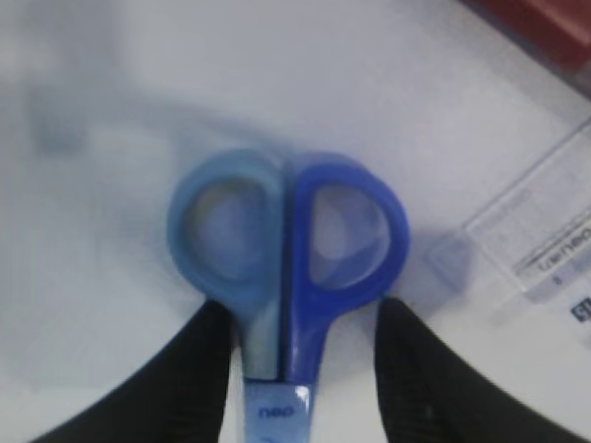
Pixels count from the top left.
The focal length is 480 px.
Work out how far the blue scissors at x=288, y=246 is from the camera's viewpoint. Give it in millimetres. Somewhere near 109 mm.
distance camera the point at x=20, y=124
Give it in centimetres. The point at x=20, y=124 sits about 10.0 cm away.
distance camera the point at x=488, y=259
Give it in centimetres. The camera is 11.5 cm from the point at x=488, y=259.
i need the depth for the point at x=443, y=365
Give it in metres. 0.087 m or so.
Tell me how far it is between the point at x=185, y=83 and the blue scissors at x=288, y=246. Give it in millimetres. Best guess: 41 mm.
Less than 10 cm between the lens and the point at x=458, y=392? Yep.
